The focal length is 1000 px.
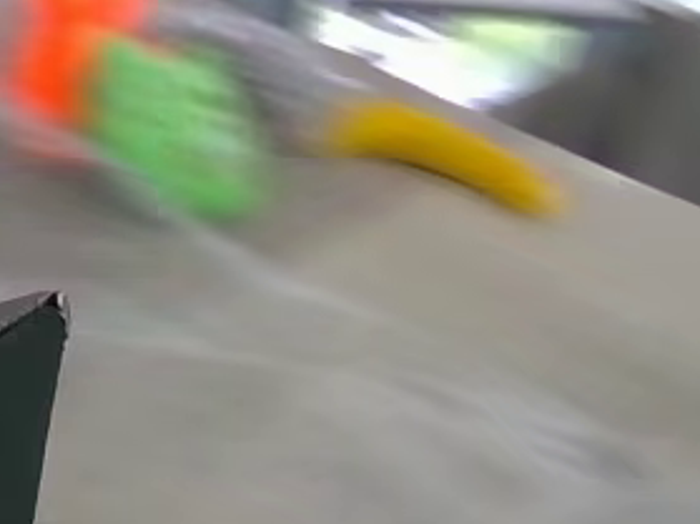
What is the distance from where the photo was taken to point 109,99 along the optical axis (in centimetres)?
32.6

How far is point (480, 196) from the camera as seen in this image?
479 millimetres

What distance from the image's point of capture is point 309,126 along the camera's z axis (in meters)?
0.459

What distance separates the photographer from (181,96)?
1.087 feet
